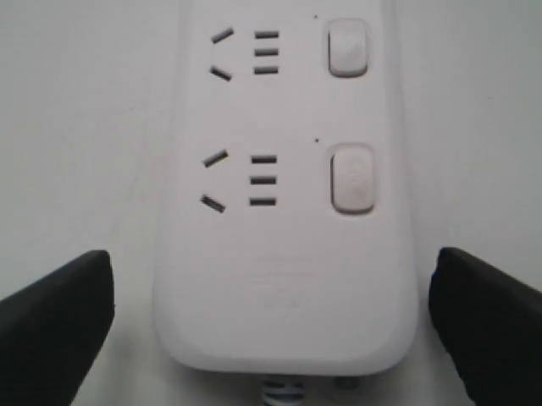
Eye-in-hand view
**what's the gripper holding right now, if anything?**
it doesn't seem to be holding anything, the dark jaws are open on either side of the power strip.

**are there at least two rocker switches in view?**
yes, two rocker switches are in view.

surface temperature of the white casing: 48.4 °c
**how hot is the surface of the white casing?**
48.4 °c

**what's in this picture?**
a white power strip with sockets and switches lies on a pale surface, with two dark gripper fingers at the lower left and right edges.

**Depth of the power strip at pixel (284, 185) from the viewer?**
About 11.8 cm.

